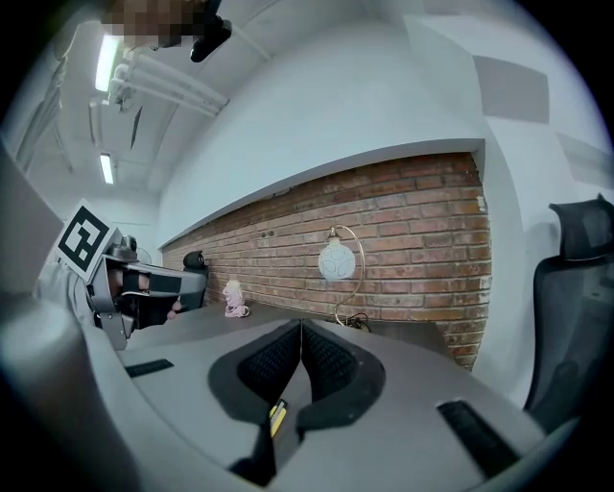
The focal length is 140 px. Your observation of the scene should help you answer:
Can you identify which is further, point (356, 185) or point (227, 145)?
point (227, 145)

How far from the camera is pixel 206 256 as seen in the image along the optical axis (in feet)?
4.36

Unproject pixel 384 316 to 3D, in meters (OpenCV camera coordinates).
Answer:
(0.334, 0.288, 0.539)

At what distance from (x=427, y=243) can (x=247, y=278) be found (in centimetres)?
103.5

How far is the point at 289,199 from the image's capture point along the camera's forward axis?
0.79 meters

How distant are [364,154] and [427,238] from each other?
1.321 ft

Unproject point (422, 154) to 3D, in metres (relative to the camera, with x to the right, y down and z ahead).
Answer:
(0.456, -0.368, 0.414)

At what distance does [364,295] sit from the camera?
587 millimetres

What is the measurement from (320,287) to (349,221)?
341 mm

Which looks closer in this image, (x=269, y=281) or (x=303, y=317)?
(x=303, y=317)

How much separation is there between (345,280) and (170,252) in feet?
11.31

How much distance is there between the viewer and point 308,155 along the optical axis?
0.57m

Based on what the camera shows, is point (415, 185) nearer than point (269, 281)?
Yes

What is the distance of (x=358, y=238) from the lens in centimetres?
60.5

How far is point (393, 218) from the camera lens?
0.53 m

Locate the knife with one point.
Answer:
(276, 418)

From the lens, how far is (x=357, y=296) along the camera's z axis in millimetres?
602

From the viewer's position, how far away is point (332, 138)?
514 mm
